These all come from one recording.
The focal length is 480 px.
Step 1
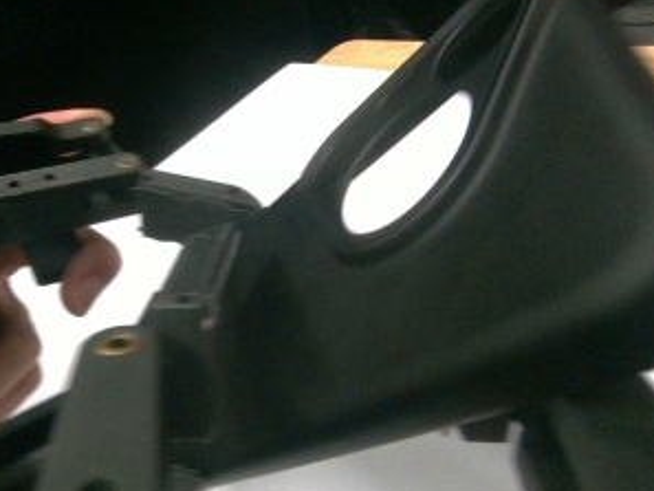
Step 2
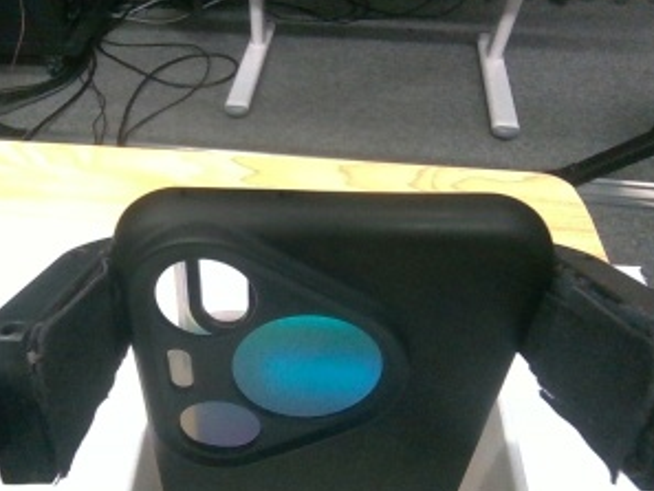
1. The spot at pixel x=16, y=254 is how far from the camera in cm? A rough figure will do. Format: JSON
{"answer_cm": 26}
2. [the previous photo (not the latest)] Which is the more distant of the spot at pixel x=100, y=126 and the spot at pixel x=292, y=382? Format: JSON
{"answer": "spot at pixel x=100, y=126"}
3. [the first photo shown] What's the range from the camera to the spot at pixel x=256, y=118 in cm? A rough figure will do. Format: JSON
{"answer_cm": 52}
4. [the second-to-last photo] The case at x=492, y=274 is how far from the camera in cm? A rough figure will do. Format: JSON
{"answer_cm": 6}
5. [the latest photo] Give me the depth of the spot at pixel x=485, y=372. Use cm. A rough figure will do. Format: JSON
{"answer_cm": 9}
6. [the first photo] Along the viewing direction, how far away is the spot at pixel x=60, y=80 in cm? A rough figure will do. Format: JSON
{"answer_cm": 87}
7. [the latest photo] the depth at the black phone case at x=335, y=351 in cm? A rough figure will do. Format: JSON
{"answer_cm": 9}
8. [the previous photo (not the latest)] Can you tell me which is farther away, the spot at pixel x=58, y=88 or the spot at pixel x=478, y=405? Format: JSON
{"answer": "spot at pixel x=58, y=88"}
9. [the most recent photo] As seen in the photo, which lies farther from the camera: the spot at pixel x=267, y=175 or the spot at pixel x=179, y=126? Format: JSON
{"answer": "spot at pixel x=179, y=126"}
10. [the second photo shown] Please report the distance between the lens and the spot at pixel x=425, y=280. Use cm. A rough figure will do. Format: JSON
{"answer_cm": 8}
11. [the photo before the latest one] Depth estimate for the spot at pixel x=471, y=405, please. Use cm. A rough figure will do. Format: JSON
{"answer_cm": 6}
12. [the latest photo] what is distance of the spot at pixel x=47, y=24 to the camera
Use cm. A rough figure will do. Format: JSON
{"answer_cm": 124}
